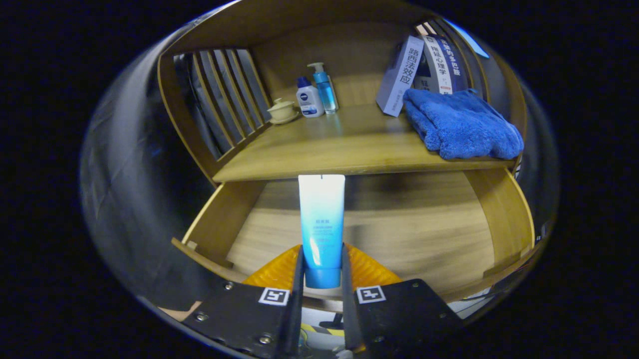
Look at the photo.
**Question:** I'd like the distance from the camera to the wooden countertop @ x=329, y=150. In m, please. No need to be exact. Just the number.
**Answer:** 0.23

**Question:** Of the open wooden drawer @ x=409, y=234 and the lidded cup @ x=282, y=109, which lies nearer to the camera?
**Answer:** open wooden drawer

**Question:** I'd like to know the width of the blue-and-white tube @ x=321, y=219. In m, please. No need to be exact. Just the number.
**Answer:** 0.03

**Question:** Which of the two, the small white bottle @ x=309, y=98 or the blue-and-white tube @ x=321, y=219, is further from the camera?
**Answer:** small white bottle

